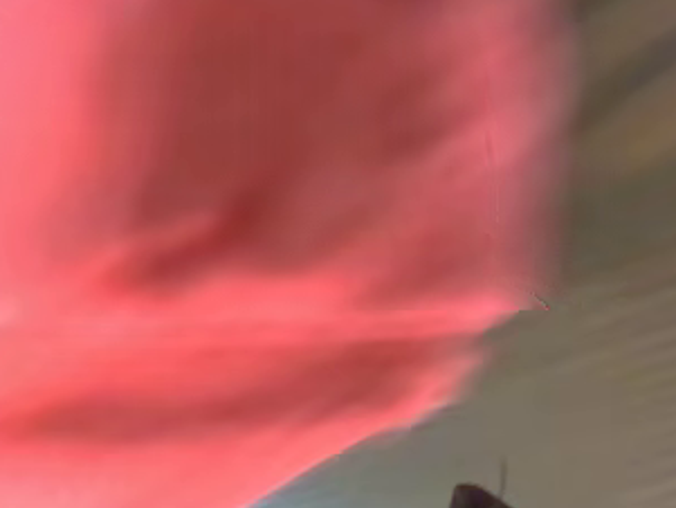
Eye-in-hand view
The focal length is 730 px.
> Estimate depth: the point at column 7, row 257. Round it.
7 inches
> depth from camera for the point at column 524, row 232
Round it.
7 inches
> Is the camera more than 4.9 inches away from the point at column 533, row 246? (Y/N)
Y
